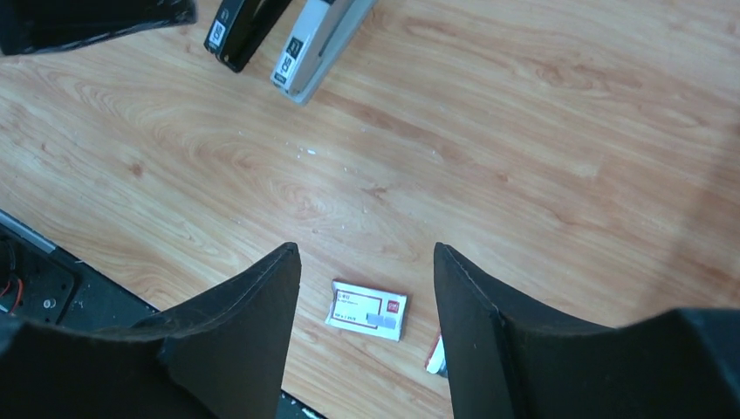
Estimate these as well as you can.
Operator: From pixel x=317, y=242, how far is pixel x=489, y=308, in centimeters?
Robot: 28 cm.
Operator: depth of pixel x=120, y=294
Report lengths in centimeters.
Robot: 39 cm.
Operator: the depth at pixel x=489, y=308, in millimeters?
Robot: 80 mm.
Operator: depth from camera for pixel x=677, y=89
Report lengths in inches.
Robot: 12 in.
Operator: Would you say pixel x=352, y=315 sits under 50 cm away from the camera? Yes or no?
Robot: Yes.
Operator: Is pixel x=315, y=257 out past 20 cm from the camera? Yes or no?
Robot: Yes.
